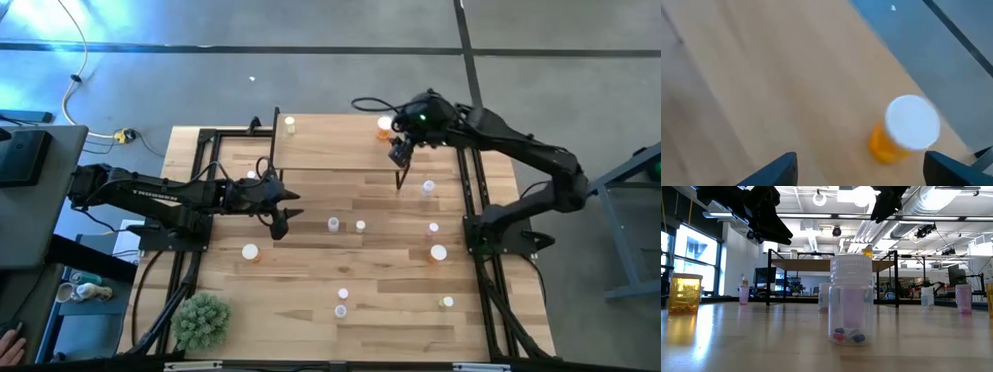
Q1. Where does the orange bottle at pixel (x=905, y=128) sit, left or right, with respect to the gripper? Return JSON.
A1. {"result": "right"}

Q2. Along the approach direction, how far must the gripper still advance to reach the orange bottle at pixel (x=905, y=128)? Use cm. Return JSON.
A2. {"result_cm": 9.2}

